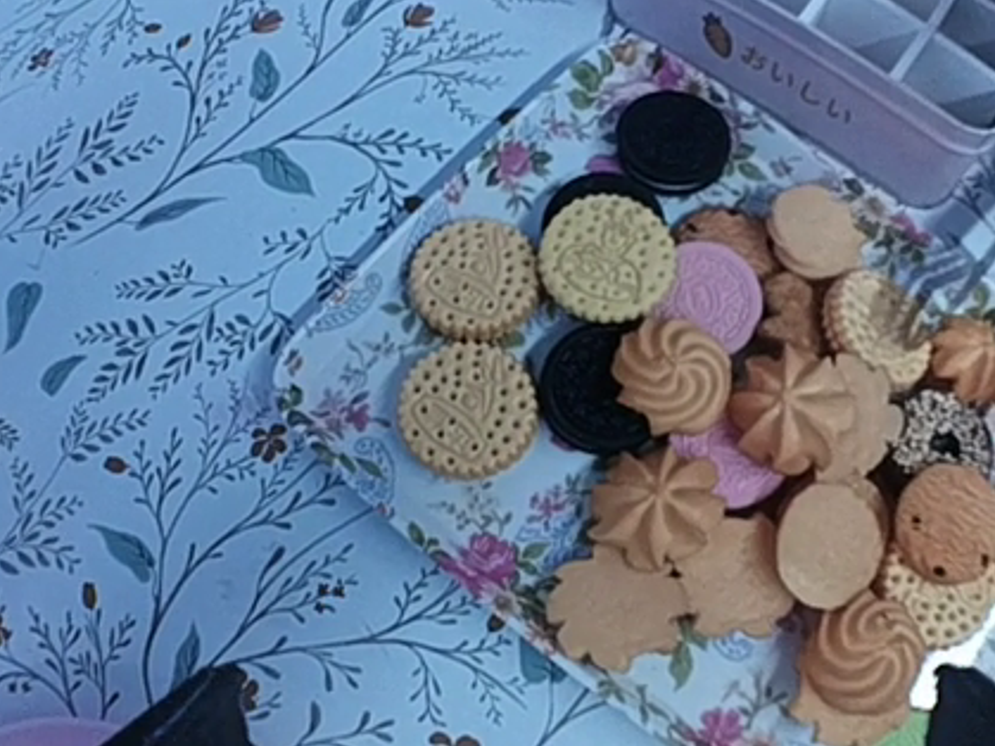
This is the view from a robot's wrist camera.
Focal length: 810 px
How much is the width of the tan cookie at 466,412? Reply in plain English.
4.6 cm wide.

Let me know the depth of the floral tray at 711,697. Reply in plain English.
Around 24.6 cm.

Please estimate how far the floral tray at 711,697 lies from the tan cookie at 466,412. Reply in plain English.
Just about 12.6 cm.

